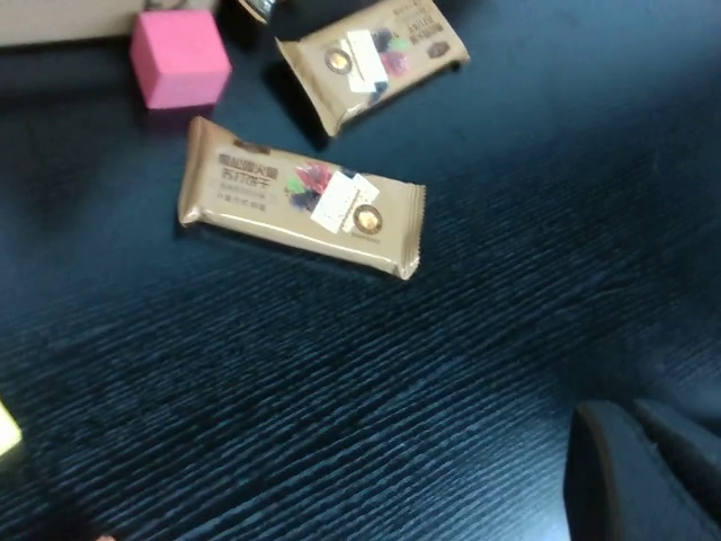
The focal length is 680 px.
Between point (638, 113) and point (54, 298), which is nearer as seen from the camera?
point (54, 298)

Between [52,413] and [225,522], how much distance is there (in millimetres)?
258

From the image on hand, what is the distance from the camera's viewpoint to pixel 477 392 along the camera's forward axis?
1.296 feet

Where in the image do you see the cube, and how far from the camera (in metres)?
[178,58], 0.363 metres

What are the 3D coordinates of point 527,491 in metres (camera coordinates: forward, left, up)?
(0.386, -0.096, -0.119)

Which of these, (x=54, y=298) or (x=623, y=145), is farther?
(x=623, y=145)

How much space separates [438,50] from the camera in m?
0.46

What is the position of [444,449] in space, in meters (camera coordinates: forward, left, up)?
(0.375, -0.048, -0.093)

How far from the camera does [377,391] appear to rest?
0.37m

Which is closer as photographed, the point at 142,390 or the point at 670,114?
the point at 142,390

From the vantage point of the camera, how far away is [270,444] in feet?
0.33

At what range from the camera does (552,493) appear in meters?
0.39

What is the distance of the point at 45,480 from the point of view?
298 mm

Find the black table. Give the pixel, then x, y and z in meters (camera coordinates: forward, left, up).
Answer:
(339,395), at (0.363, 0.009, -0.061)

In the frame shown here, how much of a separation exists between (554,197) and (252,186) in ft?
0.71

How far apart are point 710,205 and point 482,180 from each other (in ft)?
0.67

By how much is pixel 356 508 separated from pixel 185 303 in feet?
0.45

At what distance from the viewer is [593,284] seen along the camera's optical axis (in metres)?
0.46

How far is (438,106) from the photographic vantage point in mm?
459
